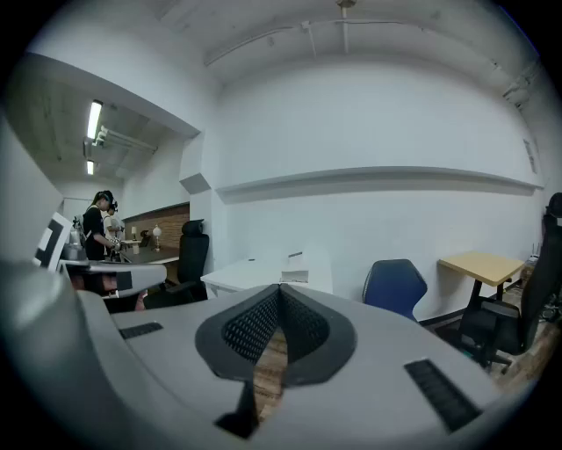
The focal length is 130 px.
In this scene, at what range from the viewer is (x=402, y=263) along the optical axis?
68.2 cm

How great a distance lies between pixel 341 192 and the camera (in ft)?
3.30

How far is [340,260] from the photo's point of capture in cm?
101.9

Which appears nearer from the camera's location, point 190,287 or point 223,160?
point 190,287

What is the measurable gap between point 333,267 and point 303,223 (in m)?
0.45

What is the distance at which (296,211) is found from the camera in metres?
1.13

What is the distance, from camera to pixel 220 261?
1.30m

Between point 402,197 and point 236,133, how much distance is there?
161.9cm

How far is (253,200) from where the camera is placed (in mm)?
1270

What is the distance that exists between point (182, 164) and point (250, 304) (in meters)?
1.75

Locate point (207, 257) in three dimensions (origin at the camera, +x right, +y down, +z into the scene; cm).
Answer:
(-77.2, 36.5, 124.5)

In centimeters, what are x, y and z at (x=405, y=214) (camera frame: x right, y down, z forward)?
(97.8, -7.0, 83.3)

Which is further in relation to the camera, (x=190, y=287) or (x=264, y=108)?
(x=264, y=108)

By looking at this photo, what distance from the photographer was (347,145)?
839 mm

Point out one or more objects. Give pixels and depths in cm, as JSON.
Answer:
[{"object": "case", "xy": [294, 276], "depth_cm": 72.3}]

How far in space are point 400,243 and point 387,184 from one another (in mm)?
484

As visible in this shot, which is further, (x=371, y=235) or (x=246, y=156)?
(x=246, y=156)

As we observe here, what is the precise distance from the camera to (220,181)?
122.5 cm
